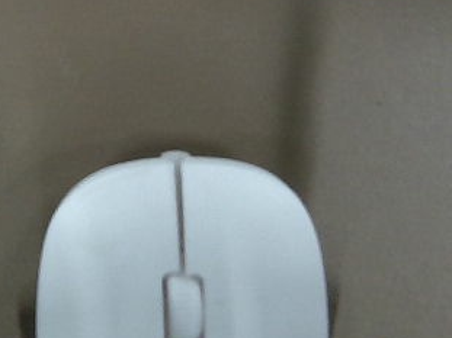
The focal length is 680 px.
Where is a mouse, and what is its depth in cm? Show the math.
Location: (182, 332)
Edge pixels: (37, 312), (327, 312)
Size in pixels = 327 - 37 = 290 px
Physical size ≈ 5.6 cm
Depth = focal length · physical size / size in pixels = 680 · 5.6 / 290 = 13.1 cm
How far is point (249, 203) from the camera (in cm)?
12.7
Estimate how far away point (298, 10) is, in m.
0.14
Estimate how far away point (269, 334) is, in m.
0.13
